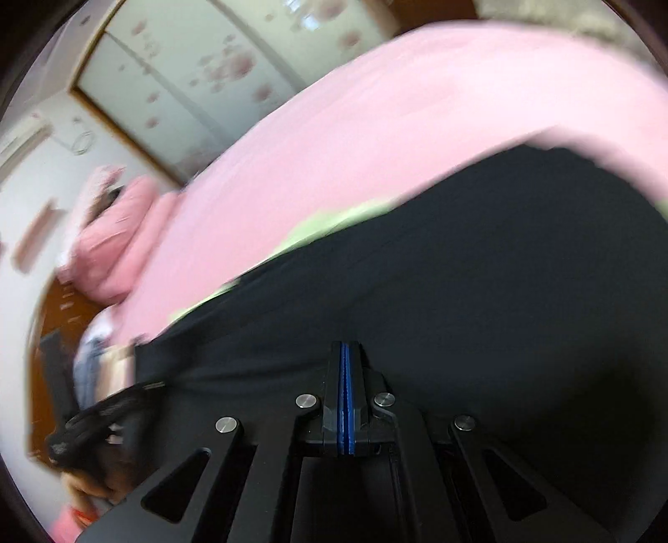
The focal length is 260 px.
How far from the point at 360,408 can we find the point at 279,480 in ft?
0.122

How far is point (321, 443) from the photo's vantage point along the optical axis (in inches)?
2.53

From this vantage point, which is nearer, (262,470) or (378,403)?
(262,470)

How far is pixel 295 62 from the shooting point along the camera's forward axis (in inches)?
48.17

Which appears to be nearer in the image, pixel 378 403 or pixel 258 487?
pixel 258 487

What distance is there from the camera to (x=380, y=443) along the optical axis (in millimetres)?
64

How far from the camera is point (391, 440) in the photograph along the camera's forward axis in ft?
0.210

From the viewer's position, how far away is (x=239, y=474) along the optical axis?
0.182 feet

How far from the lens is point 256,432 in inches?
2.62

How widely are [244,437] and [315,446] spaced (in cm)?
2.2

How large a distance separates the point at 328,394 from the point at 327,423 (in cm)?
1.4

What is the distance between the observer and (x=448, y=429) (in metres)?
0.065

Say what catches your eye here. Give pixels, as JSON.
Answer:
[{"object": "wooden floor", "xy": [62, 308]}, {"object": "black garment", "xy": [479, 272]}]

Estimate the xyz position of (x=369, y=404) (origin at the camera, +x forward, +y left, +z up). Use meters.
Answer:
(0.080, -0.012, -0.043)

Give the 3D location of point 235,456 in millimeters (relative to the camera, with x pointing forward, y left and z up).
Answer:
(56, 28, -50)

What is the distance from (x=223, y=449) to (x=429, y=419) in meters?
0.063

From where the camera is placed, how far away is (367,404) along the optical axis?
0.079 m
